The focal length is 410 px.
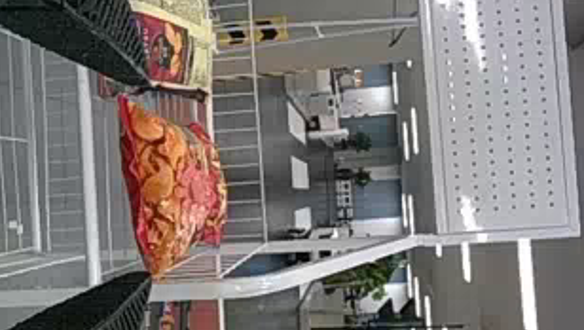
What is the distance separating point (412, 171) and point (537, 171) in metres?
8.64

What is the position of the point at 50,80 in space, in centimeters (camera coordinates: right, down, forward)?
(-39.1, -13.7, 68.5)

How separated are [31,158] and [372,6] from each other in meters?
2.00

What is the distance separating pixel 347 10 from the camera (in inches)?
89.81

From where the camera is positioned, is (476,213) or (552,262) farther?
(552,262)

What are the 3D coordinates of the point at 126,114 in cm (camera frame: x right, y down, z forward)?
(-15.1, -4.6, 38.2)

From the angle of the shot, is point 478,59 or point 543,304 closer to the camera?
point 478,59

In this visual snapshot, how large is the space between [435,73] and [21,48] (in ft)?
2.05

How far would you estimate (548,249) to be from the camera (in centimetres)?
336.8

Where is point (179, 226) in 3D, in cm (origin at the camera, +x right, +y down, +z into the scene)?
(-10.8, 6.0, 40.0)

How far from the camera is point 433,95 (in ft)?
1.90

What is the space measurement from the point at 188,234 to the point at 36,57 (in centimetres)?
46.2

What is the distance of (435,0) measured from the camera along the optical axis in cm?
58.0

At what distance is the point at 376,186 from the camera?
31.695 feet

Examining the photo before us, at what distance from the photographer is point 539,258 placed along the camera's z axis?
3550 mm

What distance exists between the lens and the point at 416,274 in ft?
28.82

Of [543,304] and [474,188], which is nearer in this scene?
[474,188]

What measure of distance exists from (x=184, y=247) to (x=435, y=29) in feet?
1.46

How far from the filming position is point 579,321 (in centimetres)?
288.9

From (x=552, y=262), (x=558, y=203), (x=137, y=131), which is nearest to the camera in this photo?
(x=137, y=131)

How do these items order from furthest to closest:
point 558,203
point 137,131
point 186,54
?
point 558,203
point 186,54
point 137,131

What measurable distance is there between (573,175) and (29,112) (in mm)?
804

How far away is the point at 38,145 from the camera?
0.67 m
